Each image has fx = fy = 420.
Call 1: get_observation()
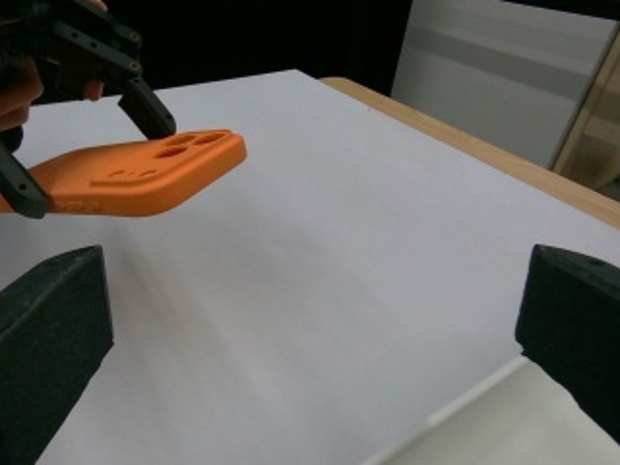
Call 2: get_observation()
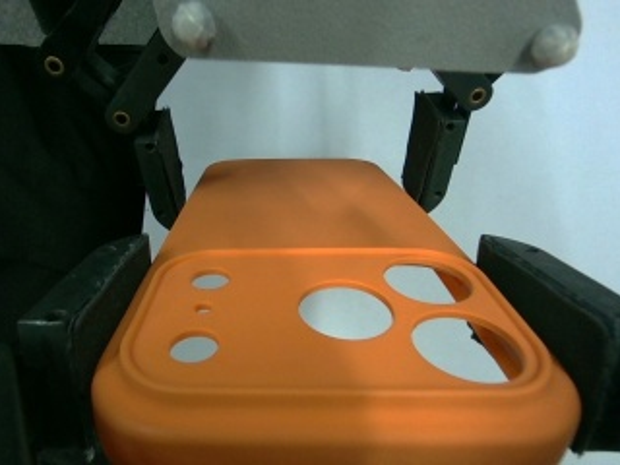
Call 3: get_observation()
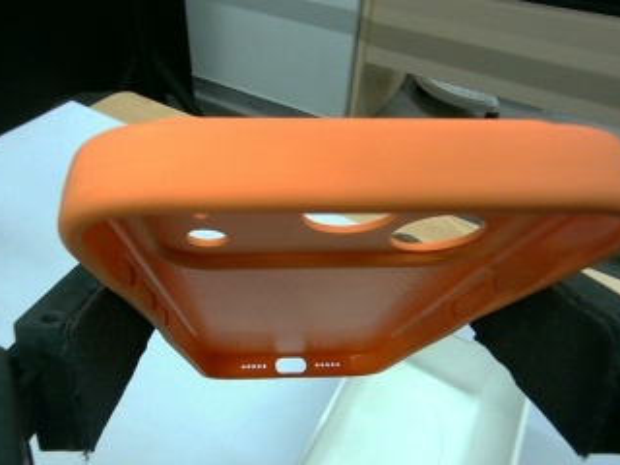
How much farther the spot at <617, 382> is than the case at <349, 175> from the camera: 0.023 meters.
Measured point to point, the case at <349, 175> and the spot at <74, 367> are 0.052 meters apart.
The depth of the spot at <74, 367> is 0.063 meters.
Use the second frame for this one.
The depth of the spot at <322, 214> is 0.110 meters.
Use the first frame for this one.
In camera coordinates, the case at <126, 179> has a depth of 0.166 meters.
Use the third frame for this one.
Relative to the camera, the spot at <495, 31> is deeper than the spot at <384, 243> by 1.160 meters.
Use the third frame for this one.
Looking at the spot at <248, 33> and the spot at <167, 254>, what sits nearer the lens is the spot at <167, 254>.
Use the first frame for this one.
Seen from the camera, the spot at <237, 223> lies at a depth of 0.353 meters.
